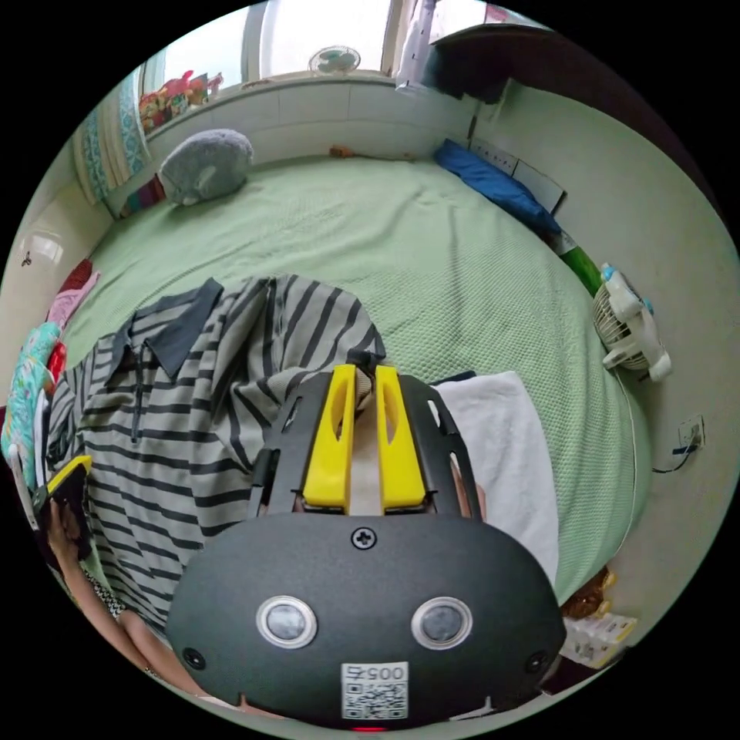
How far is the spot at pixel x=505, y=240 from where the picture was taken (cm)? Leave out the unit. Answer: 43.6
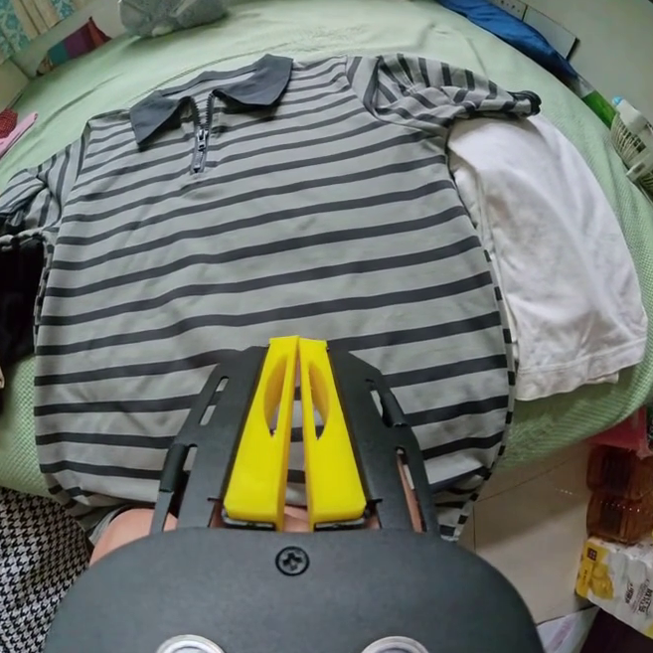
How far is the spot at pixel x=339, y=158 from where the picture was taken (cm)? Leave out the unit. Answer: 29.0
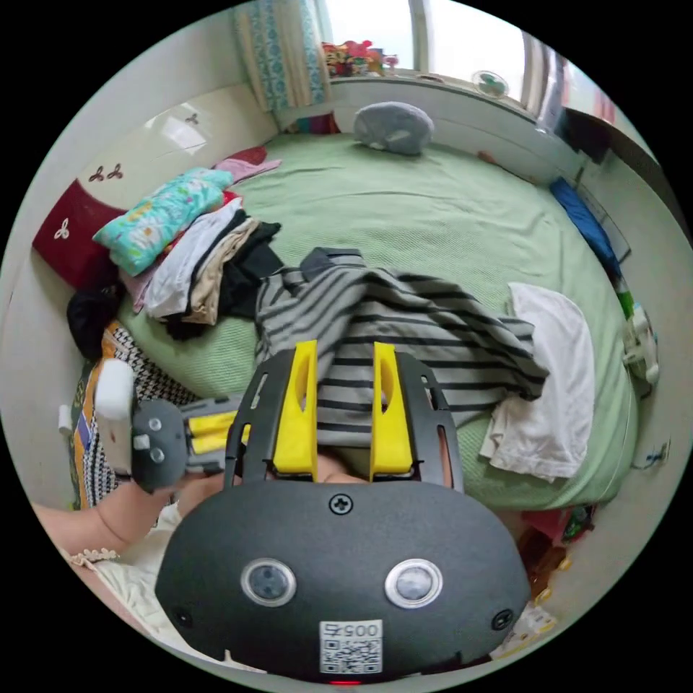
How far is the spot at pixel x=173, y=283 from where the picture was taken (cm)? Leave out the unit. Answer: 33.7
